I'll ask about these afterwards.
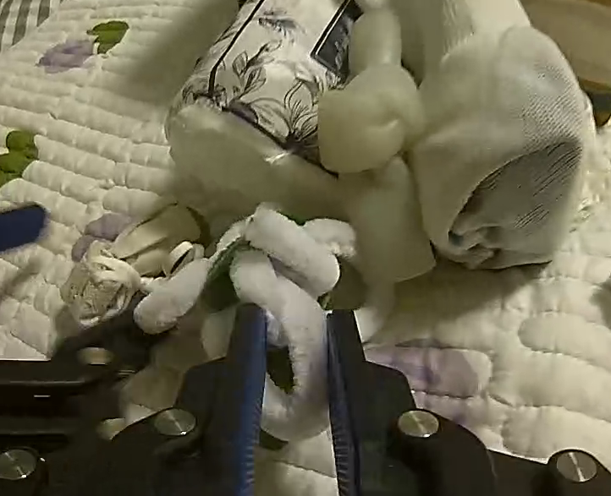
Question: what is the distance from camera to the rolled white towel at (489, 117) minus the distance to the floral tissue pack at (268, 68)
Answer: I'd say -3.0 centimeters.

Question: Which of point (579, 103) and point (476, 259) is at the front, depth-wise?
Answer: Point (579, 103) is closer.

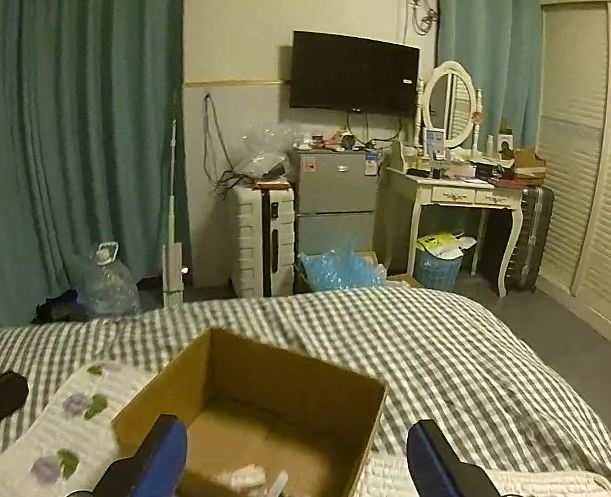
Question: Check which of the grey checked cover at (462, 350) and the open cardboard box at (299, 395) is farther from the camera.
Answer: The more distant is the grey checked cover.

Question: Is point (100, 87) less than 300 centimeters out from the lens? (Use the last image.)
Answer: Yes

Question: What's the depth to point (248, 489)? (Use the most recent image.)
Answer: 35.8 centimeters or so.

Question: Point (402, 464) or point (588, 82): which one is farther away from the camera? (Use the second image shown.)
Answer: Point (588, 82) is further away.

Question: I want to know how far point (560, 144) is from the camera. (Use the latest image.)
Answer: Around 219.7 centimeters.

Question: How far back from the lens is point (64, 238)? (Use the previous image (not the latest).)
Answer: Roughly 22.5 centimeters from the viewpoint.

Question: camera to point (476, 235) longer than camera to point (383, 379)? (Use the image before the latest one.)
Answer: Yes

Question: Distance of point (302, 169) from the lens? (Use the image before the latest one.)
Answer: Estimated at 15.9 centimeters.

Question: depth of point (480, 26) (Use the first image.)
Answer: Roughly 14.4 centimeters.

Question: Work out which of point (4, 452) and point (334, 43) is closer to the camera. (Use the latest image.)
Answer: Looks like point (4, 452).

